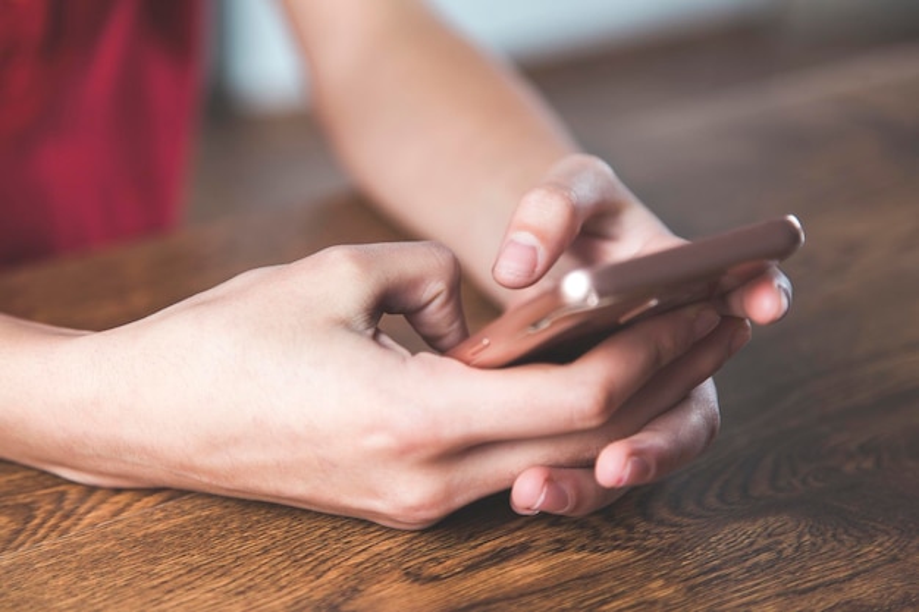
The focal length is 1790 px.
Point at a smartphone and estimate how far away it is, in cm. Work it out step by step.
Pixel: (627, 295)
Edge pixels: (454, 357), (800, 231)
Apparent size = √((800 - 454)² + (357 - 231)²) = 368 px
Real size ≈ 11.5 cm
Distance from the camera = focal length × real size / apparent size = 1790 × 11.5 / 368 = 55.9 cm
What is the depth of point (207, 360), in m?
0.610
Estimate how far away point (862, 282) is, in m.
0.798
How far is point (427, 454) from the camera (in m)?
0.592
